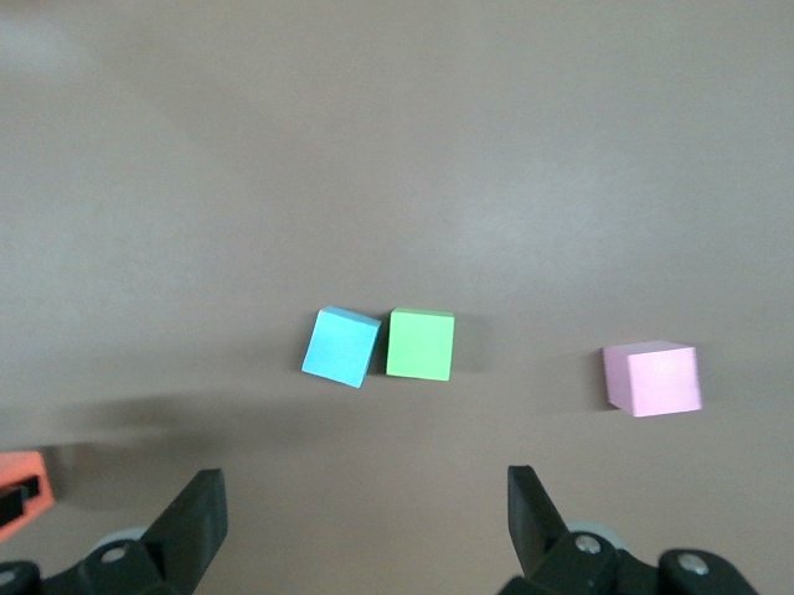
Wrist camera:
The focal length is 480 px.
Q: If a robot sorting these two by position mixed up its rule and ordered them right-to-left instead of left-to-right, which comes first, the pink block at <651, 377> or the blue block at <343, 337>?
A: the pink block
Q: To get the pink block at <651, 377> farther from the gripper, should someone slide it right or left in the camera image?
A: right
